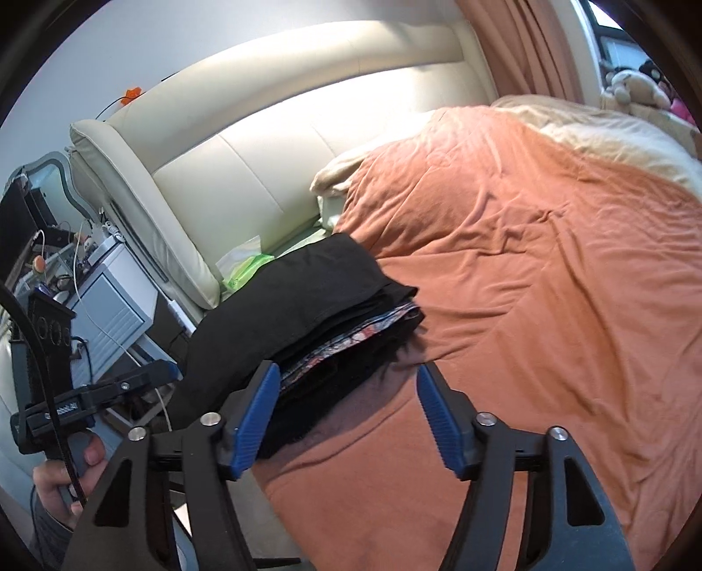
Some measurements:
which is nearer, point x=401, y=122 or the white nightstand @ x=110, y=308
The white nightstand @ x=110, y=308.
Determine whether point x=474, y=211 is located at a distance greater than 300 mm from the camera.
Yes.
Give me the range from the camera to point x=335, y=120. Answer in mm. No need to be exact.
~701 mm.
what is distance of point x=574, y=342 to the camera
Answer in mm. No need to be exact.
~262 mm.
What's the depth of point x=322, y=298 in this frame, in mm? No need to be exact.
~288 mm.
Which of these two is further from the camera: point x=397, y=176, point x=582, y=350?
Point x=397, y=176.
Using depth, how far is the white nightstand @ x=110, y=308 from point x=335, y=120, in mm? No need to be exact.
~763 mm.
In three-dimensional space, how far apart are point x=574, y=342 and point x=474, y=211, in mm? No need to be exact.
~306 mm.
